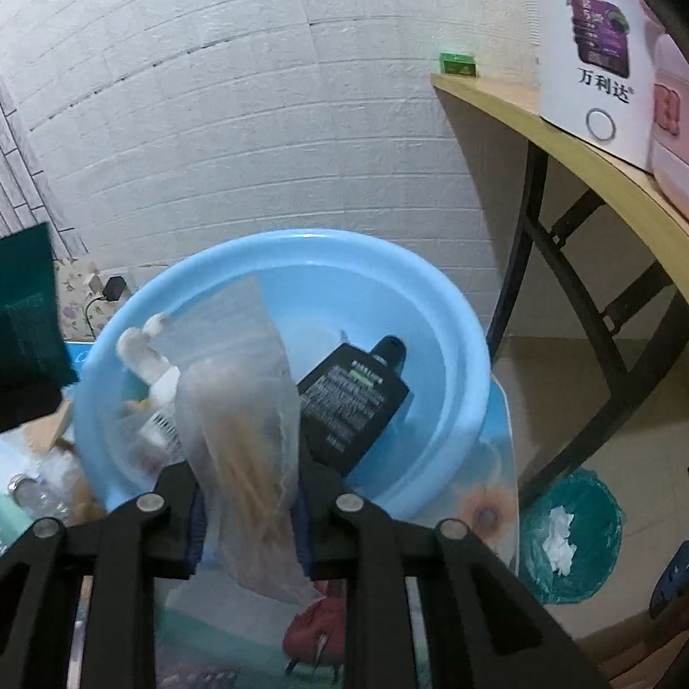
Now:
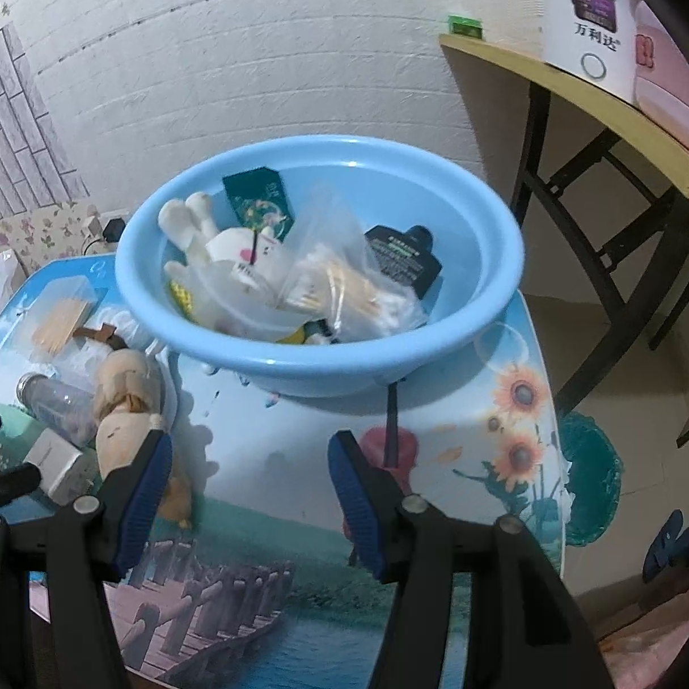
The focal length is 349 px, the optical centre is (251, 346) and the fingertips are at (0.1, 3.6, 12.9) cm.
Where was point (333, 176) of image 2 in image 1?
[303, 277]
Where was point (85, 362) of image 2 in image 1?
[65, 474]
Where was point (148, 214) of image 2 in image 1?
[111, 336]
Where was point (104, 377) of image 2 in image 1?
[77, 500]
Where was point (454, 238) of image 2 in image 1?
[427, 349]
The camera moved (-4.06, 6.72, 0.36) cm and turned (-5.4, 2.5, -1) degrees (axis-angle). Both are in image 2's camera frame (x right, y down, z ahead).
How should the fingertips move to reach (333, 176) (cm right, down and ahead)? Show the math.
Same point in image 1: (303, 277)
Lens distortion: too large to triangulate
Estimated depth ≈ 27.9 cm
Right of the camera ≈ 7.3 cm
Down from the camera ≈ -15.2 cm
Offset = (right, down, depth) − fingertips = (7.3, -15.2, 27.9) − (0.1, 3.6, 12.9) = (7.2, -18.8, 15.0) cm
Would the fingertips close on that exact spot? no
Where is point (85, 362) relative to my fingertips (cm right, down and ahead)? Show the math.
Same point in image 1: (65, 474)
Lens distortion: too large to triangulate
Estimated depth ≈ 24.2 cm
Right of the camera ≈ -12.5 cm
Down from the camera ≈ 1.2 cm
Offset = (right, down, depth) − fingertips = (-12.5, 1.2, 24.2) − (0.1, 3.6, 12.9) = (-12.6, -2.4, 11.3) cm
Would the fingertips close on that exact spot? no
